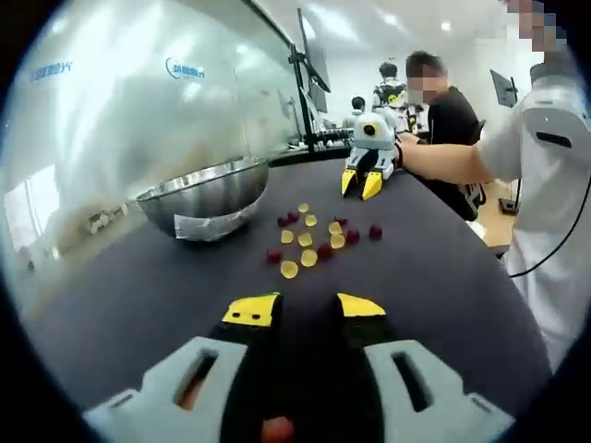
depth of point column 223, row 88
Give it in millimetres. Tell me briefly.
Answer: From where the picture was taken, point column 223, row 88 is about 857 millimetres away.
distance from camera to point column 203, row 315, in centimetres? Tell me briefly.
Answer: The distance from the camera to point column 203, row 315 is 12.8 centimetres.
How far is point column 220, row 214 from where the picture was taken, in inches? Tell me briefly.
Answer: The estimated depth of point column 220, row 214 from the camera is 7.8 inches.
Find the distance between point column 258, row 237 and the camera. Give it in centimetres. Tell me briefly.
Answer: Seen from the camera, point column 258, row 237 lies at a depth of 24.7 centimetres.
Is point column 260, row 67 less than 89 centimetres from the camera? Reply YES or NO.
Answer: NO
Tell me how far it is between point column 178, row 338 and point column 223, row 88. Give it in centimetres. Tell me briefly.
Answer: From point column 178, row 338 to point column 223, row 88 it is 115.2 centimetres.
